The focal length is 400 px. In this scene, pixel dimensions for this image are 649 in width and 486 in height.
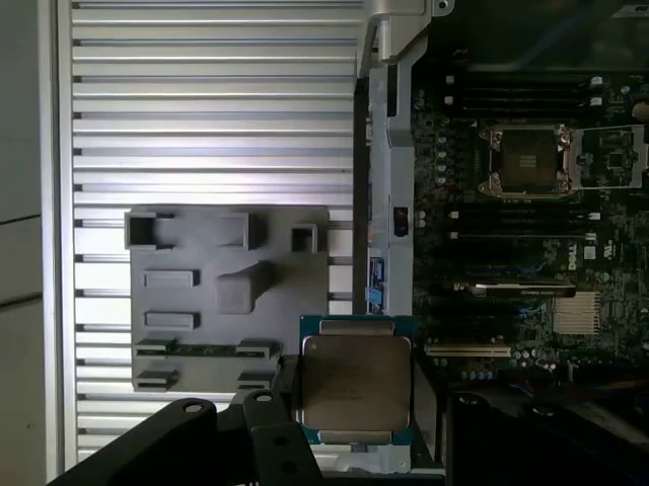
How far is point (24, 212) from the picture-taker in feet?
4.171

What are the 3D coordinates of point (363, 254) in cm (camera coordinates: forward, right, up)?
(42.5, 4.0, -0.7)

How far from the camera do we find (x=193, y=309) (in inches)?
17.39

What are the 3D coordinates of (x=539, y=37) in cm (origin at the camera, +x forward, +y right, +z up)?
(34.3, 18.5, 18.2)

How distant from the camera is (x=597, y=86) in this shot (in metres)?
0.394

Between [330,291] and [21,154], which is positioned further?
[21,154]

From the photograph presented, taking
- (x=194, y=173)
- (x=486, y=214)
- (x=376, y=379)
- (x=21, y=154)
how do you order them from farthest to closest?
(x=21, y=154)
(x=194, y=173)
(x=486, y=214)
(x=376, y=379)

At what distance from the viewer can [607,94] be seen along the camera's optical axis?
410 millimetres

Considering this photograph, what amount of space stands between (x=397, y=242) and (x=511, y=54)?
244mm

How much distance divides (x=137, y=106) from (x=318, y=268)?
0.882ft

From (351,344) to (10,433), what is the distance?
167.1cm

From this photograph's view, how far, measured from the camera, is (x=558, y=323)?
416mm

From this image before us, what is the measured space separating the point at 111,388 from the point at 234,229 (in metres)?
0.234

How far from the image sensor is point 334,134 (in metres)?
0.436

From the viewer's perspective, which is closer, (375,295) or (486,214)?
(375,295)

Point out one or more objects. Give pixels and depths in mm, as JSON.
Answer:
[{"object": "cpu", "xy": [353, 383], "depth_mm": 158}]

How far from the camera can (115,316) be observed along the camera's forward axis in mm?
451

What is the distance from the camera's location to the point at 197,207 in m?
0.439
